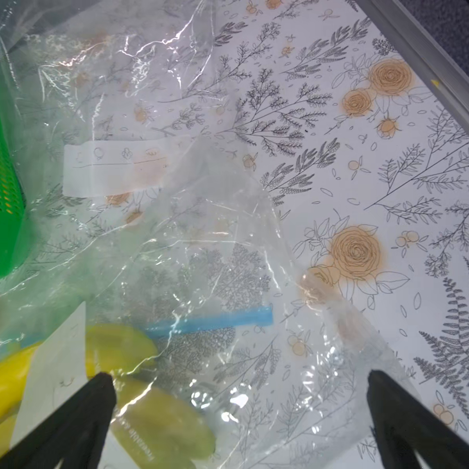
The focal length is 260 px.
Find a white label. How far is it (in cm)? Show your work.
Position in the image: (106, 167)
Endpoints: (125, 141), (128, 192)
Apparent size = √((128 - 125)² + (192 - 141)²) = 51 px
Physical size ≈ 5.8 cm
Distance from the camera = focal length · physical size / apparent size = 260 · 5.8 / 51 = 29.6 cm
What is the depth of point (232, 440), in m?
0.21
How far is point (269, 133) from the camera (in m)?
0.27
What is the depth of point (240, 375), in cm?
21.7
